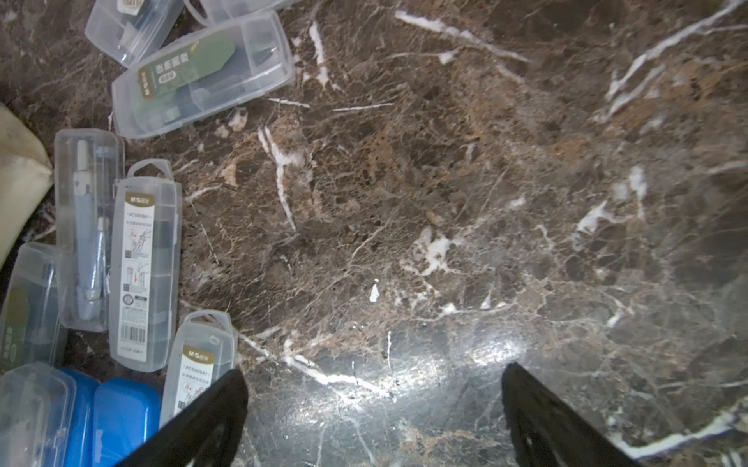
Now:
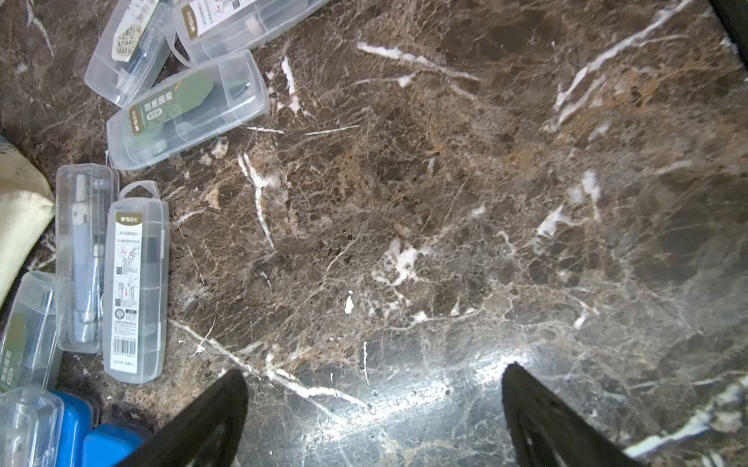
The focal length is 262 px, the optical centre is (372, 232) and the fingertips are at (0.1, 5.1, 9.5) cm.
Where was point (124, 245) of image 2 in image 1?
[134, 227]
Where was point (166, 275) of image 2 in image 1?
[178, 255]
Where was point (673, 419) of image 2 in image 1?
[698, 419]
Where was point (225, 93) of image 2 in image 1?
[248, 59]
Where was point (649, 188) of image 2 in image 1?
[698, 187]
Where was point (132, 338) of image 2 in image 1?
[142, 326]
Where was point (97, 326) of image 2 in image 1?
[103, 303]
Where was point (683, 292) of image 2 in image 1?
[721, 295]
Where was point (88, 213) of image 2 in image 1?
[91, 184]
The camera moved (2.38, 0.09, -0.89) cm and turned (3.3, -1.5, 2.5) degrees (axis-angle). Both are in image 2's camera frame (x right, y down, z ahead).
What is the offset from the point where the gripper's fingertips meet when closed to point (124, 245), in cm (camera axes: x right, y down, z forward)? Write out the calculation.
Same point in image 1: (134, 227)
Lens distortion: small
With the camera's turn undone = (134, 227) rotated by (-3.3, 1.5, -2.5) degrees = (146, 252)
Parallax in x = 146 - 124 = 22 px
Pixels from centre = 146 - 372 = -226 px
Depth = (focal length * move right - pixels from centre * move ahead) / parallax = (262 * 2.38 - (-226) * (-0.89)) / 22 = (623.56 - 201.14) / 22 = 422.42 / 22 = 19.2 cm
Right of the camera = (x - centre x) * depth / focal length = (124 - 372) * 19.2 / 262 = -18.2 cm
Down from the camera = (y - centre y) * depth / focal length = (245 - 232) * 19.2 / 262 = 1.0 cm
From the fingertips = (right, down, depth) - fingertips = (-18.2, 1.0, 19.2) - (0.1, 5.1, 9.5) = (-18.3, -4.1, 9.7) cm
Would the fingertips close on that exact spot? no
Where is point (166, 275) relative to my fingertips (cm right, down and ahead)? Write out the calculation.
Same point in image 1: (178, 255)
Lens distortion: small
With the camera's turn undone = (178, 255) rotated by (-3.3, 1.5, -2.5) degrees = (188, 278)
Parallax in x = 188 - 166 = 22 px
Pixels from centre = 188 - 372 = -184 px
Depth = (focal length * move right - pixels from centre * move ahead) / parallax = (262 * 2.38 - (-184) * (-0.89)) / 22 = (623.56 - 163.76) / 22 = 459.8 / 22 = 20.9 cm
Right of the camera ~ -16.5 cm
Down from the camera ~ 3.2 cm
From the fingertips = (right, down, depth) - fingertips = (-16.5, 3.2, 20.9) - (0.1, 5.1, 9.5) = (-16.6, -1.9, 11.4) cm
Would the fingertips close on that exact spot? no
